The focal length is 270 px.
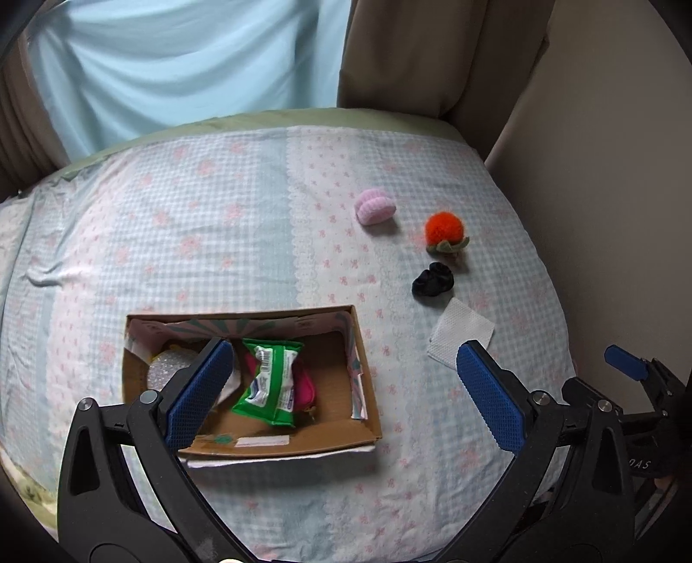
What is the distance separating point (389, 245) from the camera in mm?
484

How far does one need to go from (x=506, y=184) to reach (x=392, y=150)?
464 mm

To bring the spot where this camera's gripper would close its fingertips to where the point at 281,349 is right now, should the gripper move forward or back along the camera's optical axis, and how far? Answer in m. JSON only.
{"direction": "forward", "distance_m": 0.177}

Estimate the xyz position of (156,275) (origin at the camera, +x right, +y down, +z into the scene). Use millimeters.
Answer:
(-347, 19, 397)

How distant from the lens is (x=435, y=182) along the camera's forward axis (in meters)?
0.57

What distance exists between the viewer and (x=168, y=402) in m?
0.07

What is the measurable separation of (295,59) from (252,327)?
2.857 ft

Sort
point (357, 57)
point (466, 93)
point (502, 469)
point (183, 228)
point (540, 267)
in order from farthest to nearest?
point (466, 93) → point (357, 57) → point (540, 267) → point (183, 228) → point (502, 469)

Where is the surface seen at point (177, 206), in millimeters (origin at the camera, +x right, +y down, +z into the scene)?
(-353, -123, 470)

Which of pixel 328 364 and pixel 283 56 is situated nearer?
pixel 328 364

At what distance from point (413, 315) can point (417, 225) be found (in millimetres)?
187

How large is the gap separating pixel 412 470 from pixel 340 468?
0.354ft

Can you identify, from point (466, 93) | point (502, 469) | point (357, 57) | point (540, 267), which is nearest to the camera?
point (502, 469)

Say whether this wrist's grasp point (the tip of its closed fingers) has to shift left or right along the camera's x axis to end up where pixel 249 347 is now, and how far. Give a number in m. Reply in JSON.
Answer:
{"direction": "left", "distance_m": 0.121}

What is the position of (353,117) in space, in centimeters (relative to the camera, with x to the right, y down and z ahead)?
(2.1, -42.0, 67.5)

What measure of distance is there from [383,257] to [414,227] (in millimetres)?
99

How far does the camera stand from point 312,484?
0.28 meters

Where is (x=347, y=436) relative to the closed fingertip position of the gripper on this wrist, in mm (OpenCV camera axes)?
(2, 162, 132)

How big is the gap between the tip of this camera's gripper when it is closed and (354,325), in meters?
0.18

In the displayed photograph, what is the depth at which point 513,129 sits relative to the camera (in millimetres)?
673

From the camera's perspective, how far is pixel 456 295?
45.0 cm

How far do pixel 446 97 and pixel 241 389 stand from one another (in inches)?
35.51

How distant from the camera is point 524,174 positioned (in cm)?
67.9

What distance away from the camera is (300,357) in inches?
14.53

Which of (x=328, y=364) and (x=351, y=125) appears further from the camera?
(x=351, y=125)

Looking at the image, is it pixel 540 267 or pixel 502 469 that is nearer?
pixel 502 469

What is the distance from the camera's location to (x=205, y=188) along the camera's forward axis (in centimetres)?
50.0
